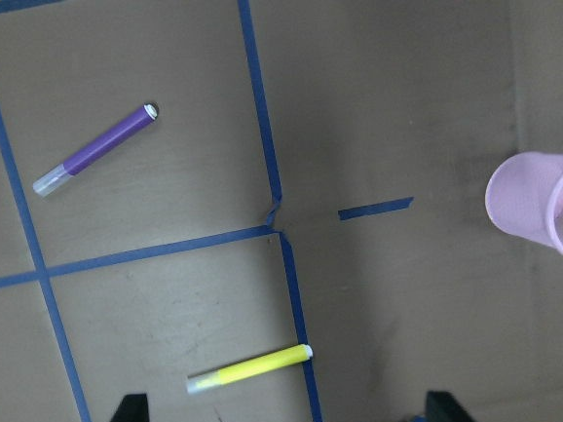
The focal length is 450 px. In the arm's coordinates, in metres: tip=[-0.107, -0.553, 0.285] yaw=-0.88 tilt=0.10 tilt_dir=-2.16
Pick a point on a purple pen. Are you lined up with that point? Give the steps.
Purple pen: pixel (146, 114)
Going straight down, the gripper lands at: (258, 236)
Error right in the image ≈ -0.100 m
Error up in the image ≈ 0.115 m
Image right, in the arm's axes = (cos(yaw), sin(yaw)) = (cos(-0.88), sin(-0.88)) = (0.637, -0.771)
Image up, in the arm's axes = (-sin(yaw), cos(yaw)) = (0.771, 0.637)
Move = error right * image right + error up * image up = -0.100 * (0.637, -0.771) + 0.115 * (0.771, 0.637) = (0.025, 0.150) m
New position = tip + move = (-0.107, -0.553) + (0.025, 0.150) = (-0.082, -0.403) m
Length of the move = sqrt(0.025^2 + 0.150^2) = 0.152 m
Lined up (within 0.02 m)? 0.152 >= 0.02, so no
